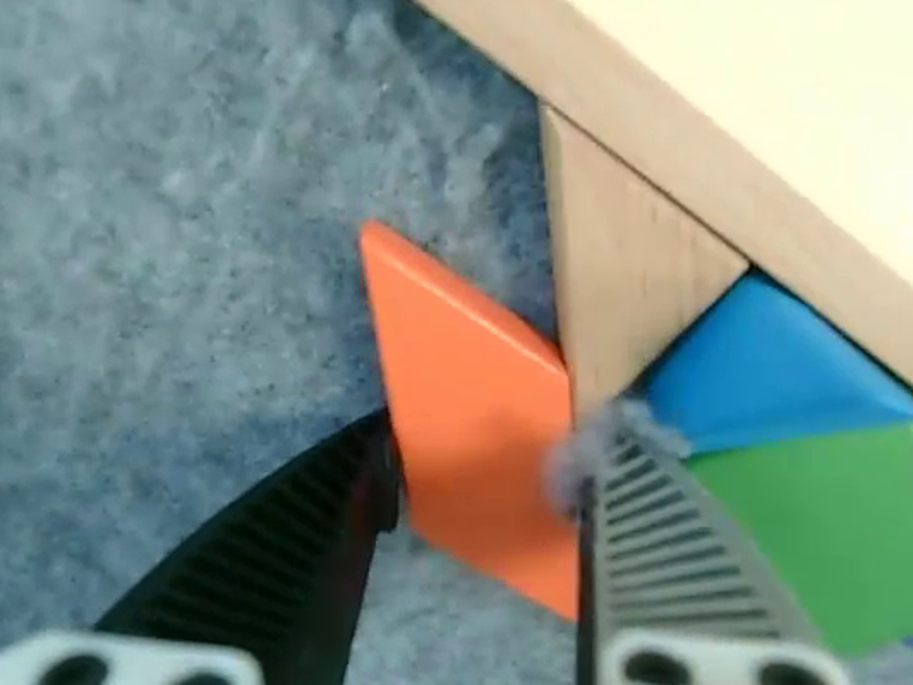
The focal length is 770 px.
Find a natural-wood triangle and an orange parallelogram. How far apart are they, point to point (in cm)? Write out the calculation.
Natural-wood triangle: pixel (620, 265), depth ≈ 10.2 cm
Orange parallelogram: pixel (465, 395), depth ≈ 11.2 cm
Difference in the image plane ≈ 2.7 cm
Depth difference = 11.2 - 10.2 = 1.0 cm
Straight-line distance = √(difference in the image plane² + depth difference²) = √(2.7² + 1.0²) = 2.9 cm
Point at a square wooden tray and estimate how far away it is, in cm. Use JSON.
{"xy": [620, 83], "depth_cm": 8.9}
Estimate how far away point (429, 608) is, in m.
0.138
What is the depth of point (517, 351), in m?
0.108
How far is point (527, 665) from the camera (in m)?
0.145
